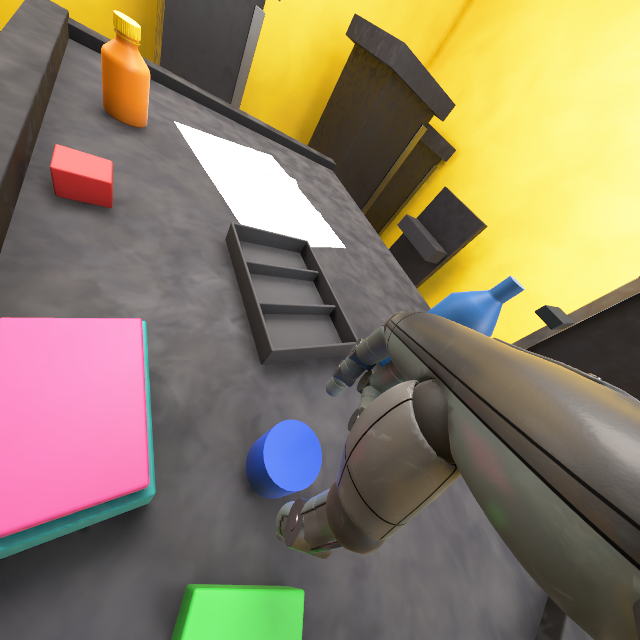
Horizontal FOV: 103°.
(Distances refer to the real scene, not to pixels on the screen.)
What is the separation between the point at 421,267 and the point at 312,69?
5.681ft

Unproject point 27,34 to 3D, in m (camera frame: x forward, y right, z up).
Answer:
(0.380, -0.444, 0.434)

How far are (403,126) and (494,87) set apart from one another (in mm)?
822

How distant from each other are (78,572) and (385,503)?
0.194m

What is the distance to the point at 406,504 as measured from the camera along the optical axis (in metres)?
0.081

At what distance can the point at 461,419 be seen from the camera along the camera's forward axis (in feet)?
0.221

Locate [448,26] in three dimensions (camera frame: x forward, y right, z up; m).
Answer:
(2.004, 1.030, 2.353)

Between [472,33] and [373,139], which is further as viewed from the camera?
[472,33]

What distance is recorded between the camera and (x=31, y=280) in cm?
22.1

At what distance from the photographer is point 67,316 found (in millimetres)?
219

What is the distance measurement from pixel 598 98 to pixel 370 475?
2403 mm

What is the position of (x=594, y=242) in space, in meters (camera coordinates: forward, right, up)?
(1.409, 1.547, 0.437)

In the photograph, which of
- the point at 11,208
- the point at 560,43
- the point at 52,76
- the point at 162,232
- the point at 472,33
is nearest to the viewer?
the point at 11,208

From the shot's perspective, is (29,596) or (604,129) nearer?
(29,596)

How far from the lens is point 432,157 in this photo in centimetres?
201.3

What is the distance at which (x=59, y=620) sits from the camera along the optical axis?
5.26 inches

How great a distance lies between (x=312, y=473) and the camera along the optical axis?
0.199m

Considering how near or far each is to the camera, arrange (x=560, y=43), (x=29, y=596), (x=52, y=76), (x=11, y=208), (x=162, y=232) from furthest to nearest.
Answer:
1. (x=560, y=43)
2. (x=52, y=76)
3. (x=162, y=232)
4. (x=11, y=208)
5. (x=29, y=596)

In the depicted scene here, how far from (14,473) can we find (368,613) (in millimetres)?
264

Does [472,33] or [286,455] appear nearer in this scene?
[286,455]

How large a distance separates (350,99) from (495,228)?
4.321ft

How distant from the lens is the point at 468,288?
1.918m

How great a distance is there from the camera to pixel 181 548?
0.172 m
